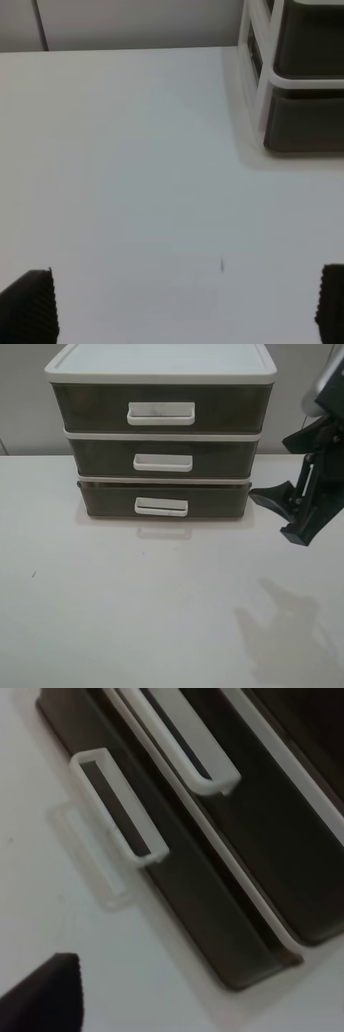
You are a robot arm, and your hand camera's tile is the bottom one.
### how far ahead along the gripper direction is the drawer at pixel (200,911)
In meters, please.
0.217 meters.

